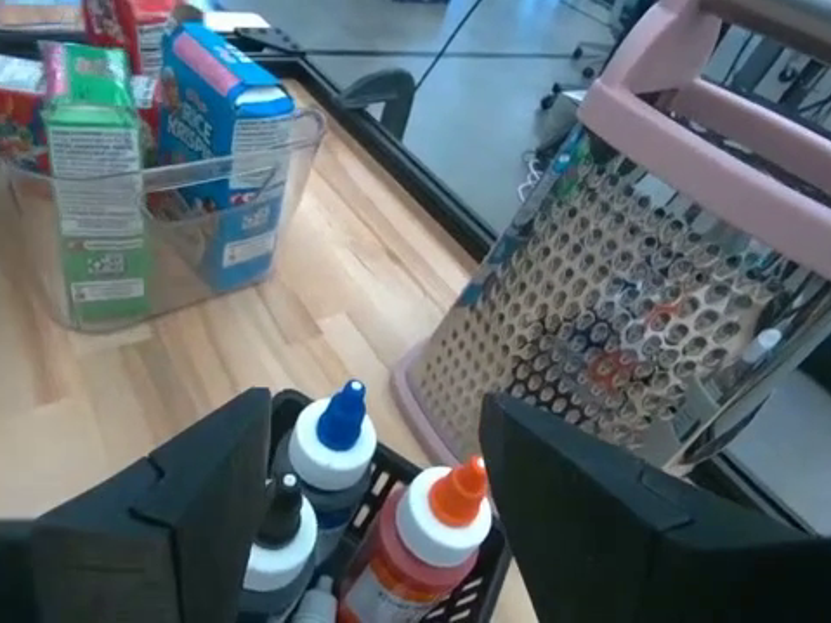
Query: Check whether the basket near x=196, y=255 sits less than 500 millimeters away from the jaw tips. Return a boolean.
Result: true
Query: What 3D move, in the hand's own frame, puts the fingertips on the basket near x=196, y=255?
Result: 87 millimeters left, 24 millimeters down and 209 millimeters forward
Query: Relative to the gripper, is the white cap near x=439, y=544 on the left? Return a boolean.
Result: false
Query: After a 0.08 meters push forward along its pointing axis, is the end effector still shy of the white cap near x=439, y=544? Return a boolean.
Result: false
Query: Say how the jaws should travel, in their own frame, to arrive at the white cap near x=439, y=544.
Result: 21 millimeters right, 67 millimeters down and 36 millimeters forward
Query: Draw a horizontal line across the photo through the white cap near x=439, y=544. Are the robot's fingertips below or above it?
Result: above
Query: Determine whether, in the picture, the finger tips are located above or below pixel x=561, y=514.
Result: above
